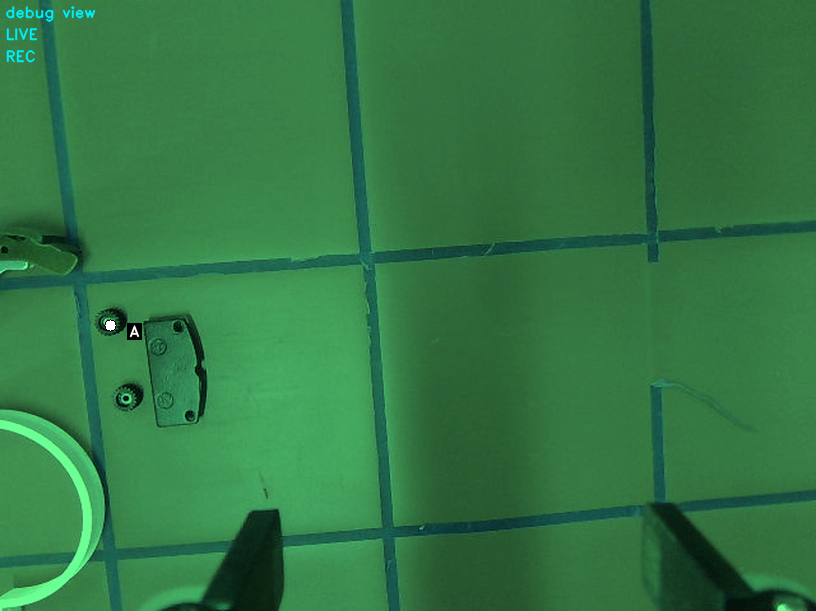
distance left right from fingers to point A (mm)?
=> left by 262 mm
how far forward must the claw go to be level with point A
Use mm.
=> about 331 mm
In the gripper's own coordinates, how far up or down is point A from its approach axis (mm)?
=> up by 8 mm
